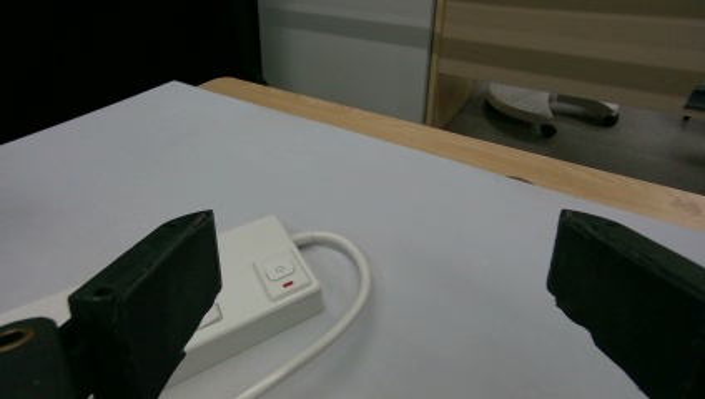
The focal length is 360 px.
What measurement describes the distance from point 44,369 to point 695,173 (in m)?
1.849

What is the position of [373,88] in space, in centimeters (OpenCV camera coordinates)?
(9.0, -46.6, 152.6)

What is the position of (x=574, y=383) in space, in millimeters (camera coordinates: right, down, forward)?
(124, 103, 200)

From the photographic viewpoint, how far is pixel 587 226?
0.080 m

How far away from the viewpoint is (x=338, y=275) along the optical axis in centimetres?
26.7

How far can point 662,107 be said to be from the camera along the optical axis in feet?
3.624

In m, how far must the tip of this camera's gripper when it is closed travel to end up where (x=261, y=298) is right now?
0.139

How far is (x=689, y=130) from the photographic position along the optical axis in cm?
157.6

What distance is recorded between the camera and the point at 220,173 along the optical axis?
14.88 inches

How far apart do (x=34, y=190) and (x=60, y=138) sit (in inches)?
4.54

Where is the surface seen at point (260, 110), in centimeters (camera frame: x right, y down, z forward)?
(-12.6, -12.2, 49.5)

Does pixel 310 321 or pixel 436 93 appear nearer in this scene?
pixel 310 321

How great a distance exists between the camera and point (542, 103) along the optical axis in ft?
5.302

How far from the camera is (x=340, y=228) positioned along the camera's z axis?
1.003 ft

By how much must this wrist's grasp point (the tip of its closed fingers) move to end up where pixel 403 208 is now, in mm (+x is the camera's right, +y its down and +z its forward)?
(37, 2, 212)

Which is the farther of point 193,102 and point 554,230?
point 193,102

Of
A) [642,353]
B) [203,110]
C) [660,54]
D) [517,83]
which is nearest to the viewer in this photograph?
[642,353]

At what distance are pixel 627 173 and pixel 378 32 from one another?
1.085 meters

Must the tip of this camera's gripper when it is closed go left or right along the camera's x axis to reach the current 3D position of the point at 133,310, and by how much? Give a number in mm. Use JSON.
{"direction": "left", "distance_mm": 46}

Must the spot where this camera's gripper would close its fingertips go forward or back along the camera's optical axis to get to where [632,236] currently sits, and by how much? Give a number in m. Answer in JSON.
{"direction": "back", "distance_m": 0.038}

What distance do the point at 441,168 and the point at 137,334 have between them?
34.0 cm

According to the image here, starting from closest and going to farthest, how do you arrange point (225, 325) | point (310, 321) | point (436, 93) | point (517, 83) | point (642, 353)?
point (642, 353)
point (225, 325)
point (310, 321)
point (517, 83)
point (436, 93)

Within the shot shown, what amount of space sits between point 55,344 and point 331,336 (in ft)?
0.531

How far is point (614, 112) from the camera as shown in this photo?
1.593 meters

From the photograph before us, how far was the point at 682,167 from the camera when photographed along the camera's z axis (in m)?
1.369

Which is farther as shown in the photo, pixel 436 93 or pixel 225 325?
pixel 436 93

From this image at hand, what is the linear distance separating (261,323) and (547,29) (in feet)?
4.303
